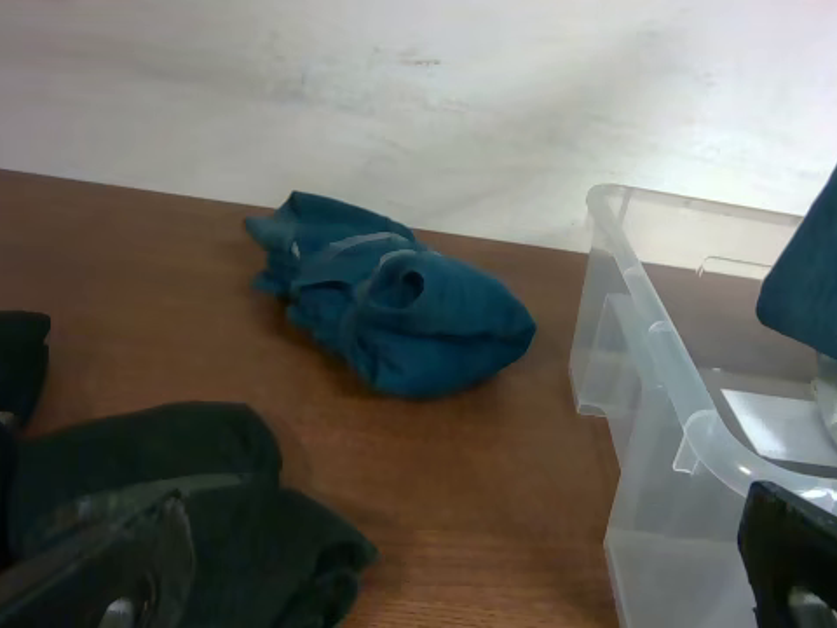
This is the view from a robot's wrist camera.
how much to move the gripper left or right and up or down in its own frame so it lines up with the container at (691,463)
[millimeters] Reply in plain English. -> It's 74 mm to the right and 56 mm down.
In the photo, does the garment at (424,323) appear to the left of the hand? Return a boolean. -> true
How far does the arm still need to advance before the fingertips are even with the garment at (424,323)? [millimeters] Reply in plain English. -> 250 mm or so.
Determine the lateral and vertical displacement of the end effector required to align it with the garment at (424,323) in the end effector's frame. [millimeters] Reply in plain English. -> The sideways and vertical offset from the gripper's axis to the garment at (424,323) is 30 mm to the left and 91 mm down.
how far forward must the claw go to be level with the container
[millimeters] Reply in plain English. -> The container is 78 mm ahead.
